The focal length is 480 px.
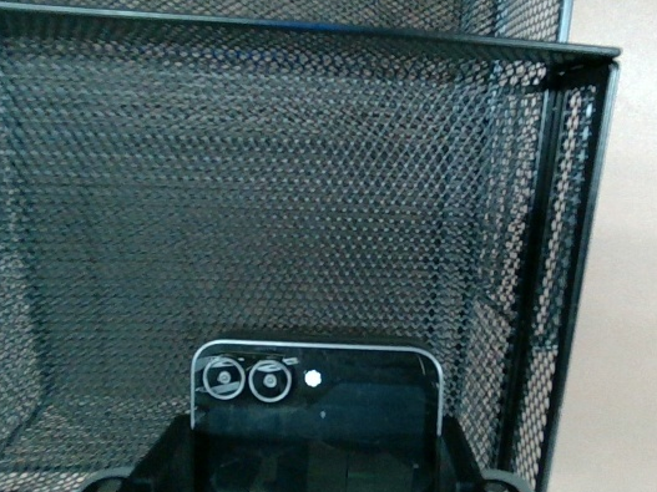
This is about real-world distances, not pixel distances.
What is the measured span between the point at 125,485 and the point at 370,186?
0.637 feet

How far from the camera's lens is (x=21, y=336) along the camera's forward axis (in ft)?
0.906

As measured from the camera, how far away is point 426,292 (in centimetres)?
28.3

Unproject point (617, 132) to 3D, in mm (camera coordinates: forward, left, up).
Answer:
(269, -166, 65)

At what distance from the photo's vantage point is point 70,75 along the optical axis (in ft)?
0.852

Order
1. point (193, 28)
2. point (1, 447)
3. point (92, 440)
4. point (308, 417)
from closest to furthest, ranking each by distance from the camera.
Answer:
point (193, 28) < point (308, 417) < point (1, 447) < point (92, 440)

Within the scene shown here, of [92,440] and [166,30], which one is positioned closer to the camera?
[166,30]

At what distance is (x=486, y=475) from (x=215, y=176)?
8.01 inches

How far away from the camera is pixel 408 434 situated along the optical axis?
0.132 meters

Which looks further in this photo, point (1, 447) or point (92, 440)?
point (92, 440)

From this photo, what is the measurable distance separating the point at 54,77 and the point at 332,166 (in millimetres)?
152

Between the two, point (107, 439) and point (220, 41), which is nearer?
point (220, 41)

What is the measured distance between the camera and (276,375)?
0.132 meters

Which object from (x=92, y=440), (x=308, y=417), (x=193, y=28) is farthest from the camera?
(x=92, y=440)

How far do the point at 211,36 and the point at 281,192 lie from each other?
0.155m

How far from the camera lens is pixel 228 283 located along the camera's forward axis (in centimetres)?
28.2

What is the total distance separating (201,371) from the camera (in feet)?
0.436

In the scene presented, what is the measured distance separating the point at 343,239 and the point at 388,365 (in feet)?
0.492

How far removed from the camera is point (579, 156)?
132 millimetres

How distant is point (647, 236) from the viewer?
0.926 ft

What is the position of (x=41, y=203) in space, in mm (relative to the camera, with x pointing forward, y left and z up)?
(270, 156, 23)

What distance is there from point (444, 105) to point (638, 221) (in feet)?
0.457

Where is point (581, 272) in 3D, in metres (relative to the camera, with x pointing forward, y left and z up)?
(0.134, -0.073, -0.007)
